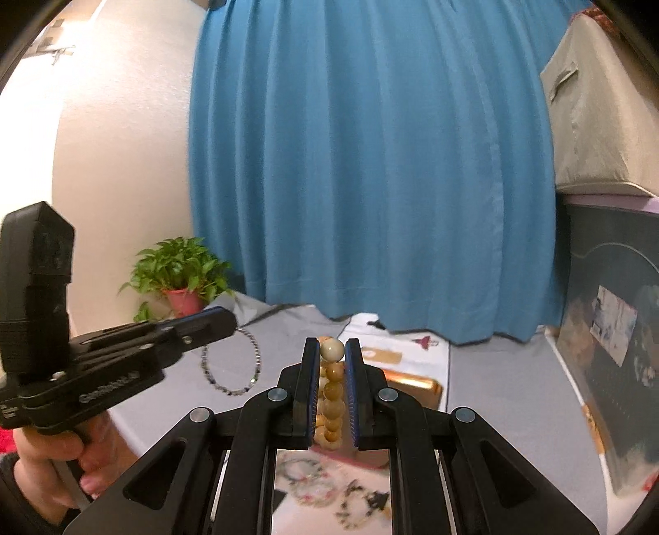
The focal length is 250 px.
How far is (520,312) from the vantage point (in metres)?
0.54

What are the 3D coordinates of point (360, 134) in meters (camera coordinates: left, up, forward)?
(-0.087, 0.416, 0.646)

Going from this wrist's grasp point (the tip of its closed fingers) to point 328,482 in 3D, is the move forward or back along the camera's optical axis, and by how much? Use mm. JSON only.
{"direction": "forward", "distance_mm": 160}

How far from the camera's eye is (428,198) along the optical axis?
0.58 m

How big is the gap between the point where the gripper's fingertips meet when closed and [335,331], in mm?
643

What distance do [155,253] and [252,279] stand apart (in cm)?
37.2

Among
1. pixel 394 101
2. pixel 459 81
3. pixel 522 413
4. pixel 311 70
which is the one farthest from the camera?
pixel 311 70

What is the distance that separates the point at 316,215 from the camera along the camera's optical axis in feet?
2.51

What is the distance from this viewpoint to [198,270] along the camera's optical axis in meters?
0.72

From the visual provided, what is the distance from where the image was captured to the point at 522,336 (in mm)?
552

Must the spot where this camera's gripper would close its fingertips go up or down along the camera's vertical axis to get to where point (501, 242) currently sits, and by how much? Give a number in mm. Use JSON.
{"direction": "up", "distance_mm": 124}

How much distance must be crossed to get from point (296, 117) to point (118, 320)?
37.19 inches

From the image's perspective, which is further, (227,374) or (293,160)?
(293,160)

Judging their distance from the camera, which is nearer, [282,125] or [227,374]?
[227,374]

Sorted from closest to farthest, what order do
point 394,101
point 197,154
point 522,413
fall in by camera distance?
point 522,413 → point 394,101 → point 197,154

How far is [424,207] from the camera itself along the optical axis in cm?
58.8

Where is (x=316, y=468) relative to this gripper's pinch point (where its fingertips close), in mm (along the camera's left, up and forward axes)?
(22, -259, 185)

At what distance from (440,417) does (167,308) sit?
1020 millimetres

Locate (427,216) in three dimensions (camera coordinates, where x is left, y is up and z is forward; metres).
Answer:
(-0.246, 0.156, 0.594)

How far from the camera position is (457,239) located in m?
0.56

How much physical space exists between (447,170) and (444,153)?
0.04 metres

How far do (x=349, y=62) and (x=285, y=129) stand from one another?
0.30m

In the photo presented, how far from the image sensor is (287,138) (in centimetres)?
71.3

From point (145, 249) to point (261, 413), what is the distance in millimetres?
891

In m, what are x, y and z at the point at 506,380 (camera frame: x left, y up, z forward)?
(-0.408, -0.237, 0.448)

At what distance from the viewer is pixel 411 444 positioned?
0.05 m

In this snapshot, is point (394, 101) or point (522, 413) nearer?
point (522, 413)
